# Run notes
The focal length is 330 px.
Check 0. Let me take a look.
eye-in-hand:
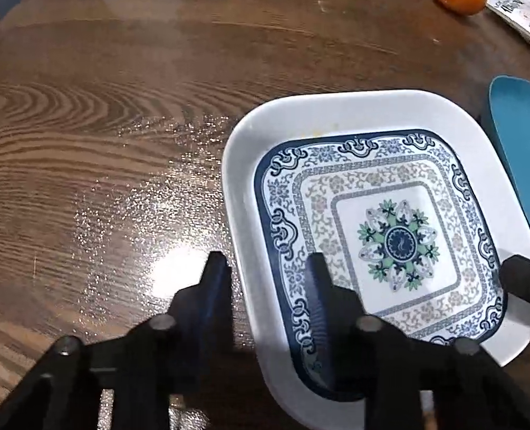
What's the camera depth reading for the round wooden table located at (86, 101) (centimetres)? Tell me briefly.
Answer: About 15.9 centimetres.
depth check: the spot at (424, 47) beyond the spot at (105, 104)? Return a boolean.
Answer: True
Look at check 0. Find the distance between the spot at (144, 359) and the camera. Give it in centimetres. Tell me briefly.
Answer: Somewhere near 6.8 centimetres.
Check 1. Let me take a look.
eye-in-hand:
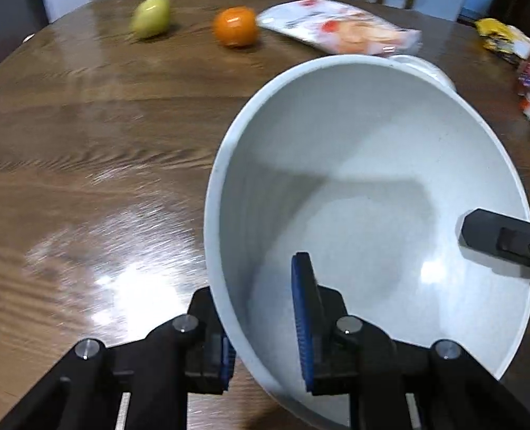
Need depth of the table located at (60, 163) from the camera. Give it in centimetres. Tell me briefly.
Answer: The camera is 28.4 centimetres from the table located at (60, 163).
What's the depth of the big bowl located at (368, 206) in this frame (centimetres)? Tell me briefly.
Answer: Depth: 15.3 centimetres.
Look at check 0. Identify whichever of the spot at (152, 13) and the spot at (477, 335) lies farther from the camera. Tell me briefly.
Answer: Probably the spot at (152, 13).
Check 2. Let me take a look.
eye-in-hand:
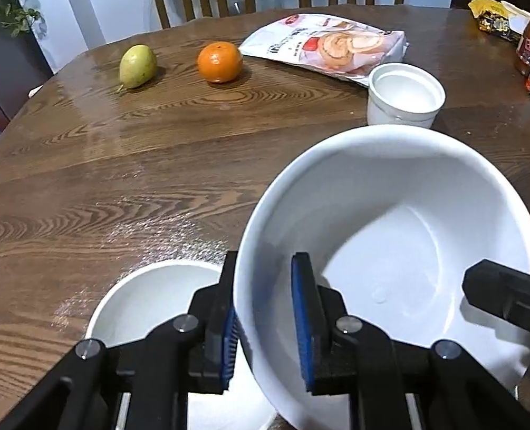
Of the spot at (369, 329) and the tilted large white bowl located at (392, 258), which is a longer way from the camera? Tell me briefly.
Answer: The tilted large white bowl located at (392, 258) lies farther out.
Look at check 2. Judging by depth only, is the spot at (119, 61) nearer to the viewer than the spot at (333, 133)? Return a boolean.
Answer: False
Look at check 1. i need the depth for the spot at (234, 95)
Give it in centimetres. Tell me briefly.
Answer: Its depth is about 34.9 centimetres.
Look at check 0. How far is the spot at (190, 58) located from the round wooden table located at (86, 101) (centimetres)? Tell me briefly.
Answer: Straight line: 6.8 centimetres.
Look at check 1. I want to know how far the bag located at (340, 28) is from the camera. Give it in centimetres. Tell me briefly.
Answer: I'd estimate 36.7 centimetres.
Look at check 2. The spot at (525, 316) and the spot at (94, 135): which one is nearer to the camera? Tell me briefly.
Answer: The spot at (525, 316) is closer to the camera.
